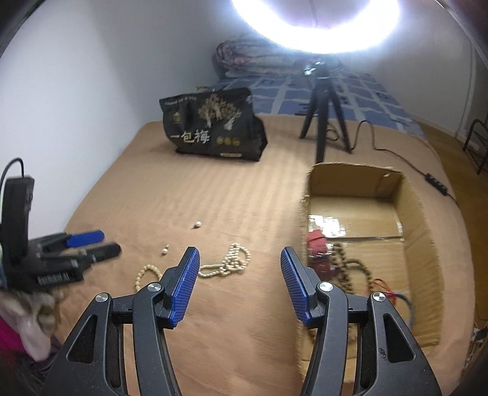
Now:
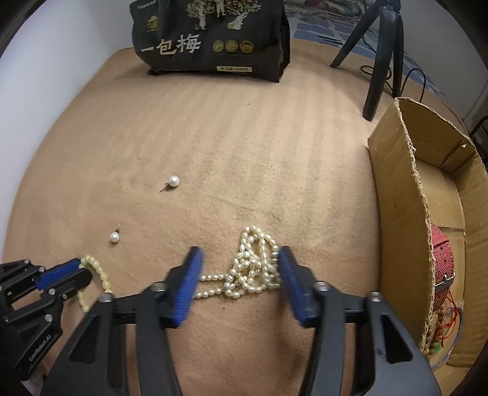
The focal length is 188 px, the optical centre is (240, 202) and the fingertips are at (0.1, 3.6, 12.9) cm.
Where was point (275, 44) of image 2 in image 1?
[251, 138]
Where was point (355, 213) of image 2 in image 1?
[291, 234]
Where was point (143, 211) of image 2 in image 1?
[181, 238]
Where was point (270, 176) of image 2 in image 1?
[246, 220]
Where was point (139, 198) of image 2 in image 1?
[179, 232]
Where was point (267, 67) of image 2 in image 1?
[249, 153]
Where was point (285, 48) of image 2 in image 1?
[262, 135]
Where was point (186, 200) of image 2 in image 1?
[204, 232]
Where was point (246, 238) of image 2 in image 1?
[232, 248]
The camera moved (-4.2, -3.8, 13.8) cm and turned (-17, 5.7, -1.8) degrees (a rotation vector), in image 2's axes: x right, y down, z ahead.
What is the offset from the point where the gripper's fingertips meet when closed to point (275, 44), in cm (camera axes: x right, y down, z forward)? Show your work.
Same point in image 1: (251, 138)
Lens distortion: too large to triangulate
Estimated depth ≈ 14.8 cm
Right of the camera ≈ 3.9 cm
Down from the camera ≈ -17.4 cm
Offset = (right, down, depth) − fingertips = (3.9, -17.4, 14.8) − (0.1, 3.6, 12.9) = (3.8, -21.0, 1.9) cm
Would the fingertips close on that exact spot? no
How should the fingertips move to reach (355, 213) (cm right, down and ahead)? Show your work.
Same point in image 1: (291, 234)
Lens distortion: too large to triangulate
Estimated depth ≈ 12.4 cm
Right of the camera ≈ 8.8 cm
Down from the camera ≈ 0.8 cm
Offset = (right, down, depth) − fingertips = (8.8, 0.8, 12.4) − (0.1, 3.6, 12.9) = (8.7, -2.8, -0.5) cm
Would the fingertips close on that exact spot? no
